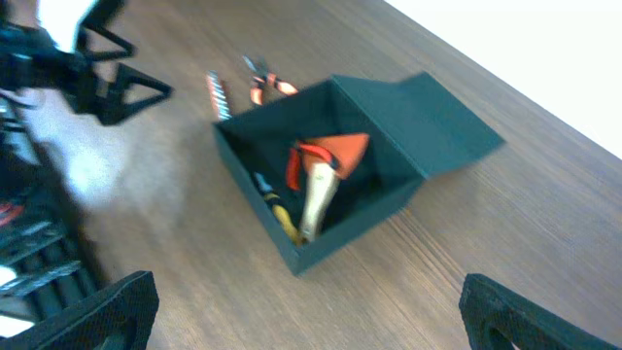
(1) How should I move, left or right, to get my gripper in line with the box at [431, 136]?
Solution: Easy: right.
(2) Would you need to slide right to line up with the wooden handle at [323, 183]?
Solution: Yes.
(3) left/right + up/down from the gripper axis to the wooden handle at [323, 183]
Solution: Go 17 mm to the right and 112 mm down.
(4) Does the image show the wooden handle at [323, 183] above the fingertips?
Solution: Yes.
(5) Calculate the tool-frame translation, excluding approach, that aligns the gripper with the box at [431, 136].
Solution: The in-plane displacement from the gripper axis to the box at [431, 136] amounts to 182 mm to the right and 75 mm down.
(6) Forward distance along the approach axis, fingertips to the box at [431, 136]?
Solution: The box at [431, 136] is 384 mm ahead.
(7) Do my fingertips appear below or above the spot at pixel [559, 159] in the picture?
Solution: In the picture, the fingertips are below the spot at pixel [559, 159].
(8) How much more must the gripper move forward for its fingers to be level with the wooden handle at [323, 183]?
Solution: Close to 301 mm.
